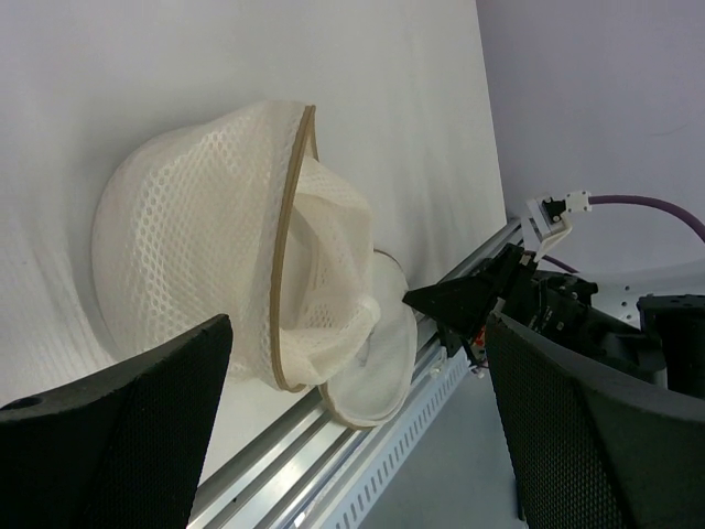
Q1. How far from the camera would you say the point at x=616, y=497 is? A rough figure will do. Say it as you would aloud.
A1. Seven centimetres

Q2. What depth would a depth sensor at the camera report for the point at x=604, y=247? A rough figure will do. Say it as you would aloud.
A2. Seventy-six centimetres

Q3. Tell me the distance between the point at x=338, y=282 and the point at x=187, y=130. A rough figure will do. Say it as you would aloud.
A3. Thirteen centimetres

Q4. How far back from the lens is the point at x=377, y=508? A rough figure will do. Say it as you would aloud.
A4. Forty-one centimetres

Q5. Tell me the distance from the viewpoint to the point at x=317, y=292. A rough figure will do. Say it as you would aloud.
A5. Thirty centimetres

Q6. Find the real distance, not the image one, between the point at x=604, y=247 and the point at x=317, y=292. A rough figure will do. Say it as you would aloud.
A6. Sixty-six centimetres

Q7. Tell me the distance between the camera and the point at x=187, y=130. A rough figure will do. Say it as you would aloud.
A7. Twenty-four centimetres

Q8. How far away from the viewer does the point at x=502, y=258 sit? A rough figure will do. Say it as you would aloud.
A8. Forty-one centimetres

